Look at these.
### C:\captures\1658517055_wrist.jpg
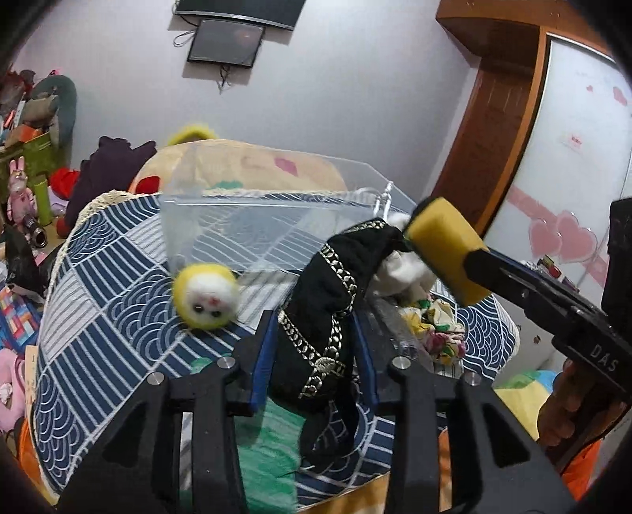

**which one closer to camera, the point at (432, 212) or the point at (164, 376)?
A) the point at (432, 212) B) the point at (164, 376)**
B

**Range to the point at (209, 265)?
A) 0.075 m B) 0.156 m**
B

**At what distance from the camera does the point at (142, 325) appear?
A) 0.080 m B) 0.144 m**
B

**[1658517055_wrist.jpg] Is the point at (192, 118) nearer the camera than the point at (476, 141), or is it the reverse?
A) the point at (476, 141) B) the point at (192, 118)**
B

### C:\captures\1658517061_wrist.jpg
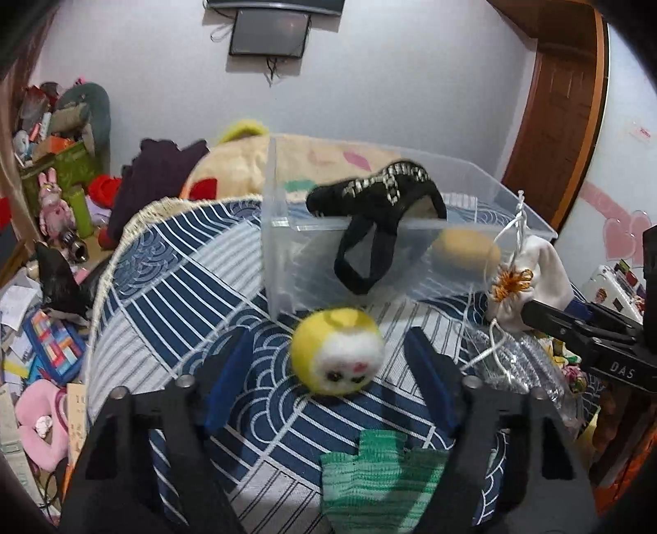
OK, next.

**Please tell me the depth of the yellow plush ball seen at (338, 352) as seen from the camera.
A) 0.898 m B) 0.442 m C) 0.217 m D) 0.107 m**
D

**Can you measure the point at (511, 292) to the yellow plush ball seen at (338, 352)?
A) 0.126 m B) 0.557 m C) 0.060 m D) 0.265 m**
A

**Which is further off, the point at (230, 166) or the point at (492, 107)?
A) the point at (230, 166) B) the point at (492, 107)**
B

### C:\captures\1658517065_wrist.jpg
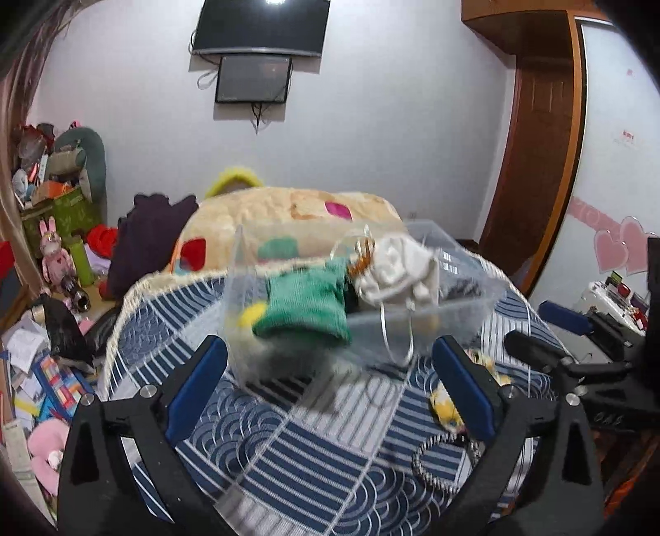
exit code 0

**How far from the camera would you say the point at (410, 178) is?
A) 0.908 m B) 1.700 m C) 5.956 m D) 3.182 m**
B

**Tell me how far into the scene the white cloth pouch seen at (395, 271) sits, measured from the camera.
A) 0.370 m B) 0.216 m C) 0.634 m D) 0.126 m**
B

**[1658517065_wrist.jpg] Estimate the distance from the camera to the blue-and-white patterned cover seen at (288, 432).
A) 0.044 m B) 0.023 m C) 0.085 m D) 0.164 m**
D

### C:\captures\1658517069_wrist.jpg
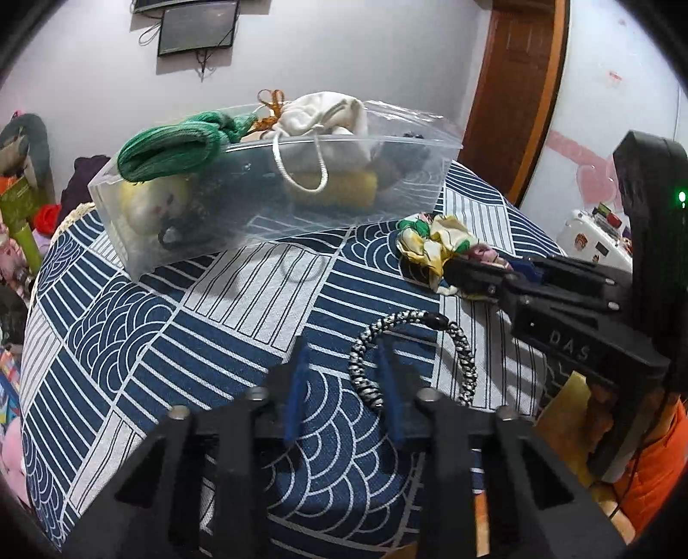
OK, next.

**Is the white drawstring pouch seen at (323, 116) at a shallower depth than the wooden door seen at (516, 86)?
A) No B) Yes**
B

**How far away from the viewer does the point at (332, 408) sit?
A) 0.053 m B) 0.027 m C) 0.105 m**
C

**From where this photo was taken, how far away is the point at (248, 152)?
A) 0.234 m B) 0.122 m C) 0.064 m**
B

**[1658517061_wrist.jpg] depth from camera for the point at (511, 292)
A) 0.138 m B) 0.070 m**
A

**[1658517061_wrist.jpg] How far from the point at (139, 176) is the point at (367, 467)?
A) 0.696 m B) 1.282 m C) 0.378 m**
A

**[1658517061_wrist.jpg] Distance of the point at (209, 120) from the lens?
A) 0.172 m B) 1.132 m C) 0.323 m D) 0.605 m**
B

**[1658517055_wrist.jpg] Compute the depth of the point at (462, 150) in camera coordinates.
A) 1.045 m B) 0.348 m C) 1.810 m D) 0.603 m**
C

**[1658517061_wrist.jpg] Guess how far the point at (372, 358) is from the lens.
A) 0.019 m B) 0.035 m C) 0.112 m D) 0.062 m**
C

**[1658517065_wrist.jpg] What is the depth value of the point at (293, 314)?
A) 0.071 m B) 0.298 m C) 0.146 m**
C

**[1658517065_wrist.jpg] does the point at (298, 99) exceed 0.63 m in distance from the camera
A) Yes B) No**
A

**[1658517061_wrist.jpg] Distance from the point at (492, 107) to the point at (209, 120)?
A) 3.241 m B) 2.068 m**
B

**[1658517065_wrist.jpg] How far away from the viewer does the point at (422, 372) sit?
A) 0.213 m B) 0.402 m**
A

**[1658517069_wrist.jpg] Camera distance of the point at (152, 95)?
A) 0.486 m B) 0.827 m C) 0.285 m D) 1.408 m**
B

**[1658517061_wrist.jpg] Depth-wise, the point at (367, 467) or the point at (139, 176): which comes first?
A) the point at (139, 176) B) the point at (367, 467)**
B

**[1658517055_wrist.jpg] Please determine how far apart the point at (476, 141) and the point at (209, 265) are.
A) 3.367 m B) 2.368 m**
B

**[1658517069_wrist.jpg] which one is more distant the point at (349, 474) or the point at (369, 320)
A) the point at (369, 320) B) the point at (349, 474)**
A

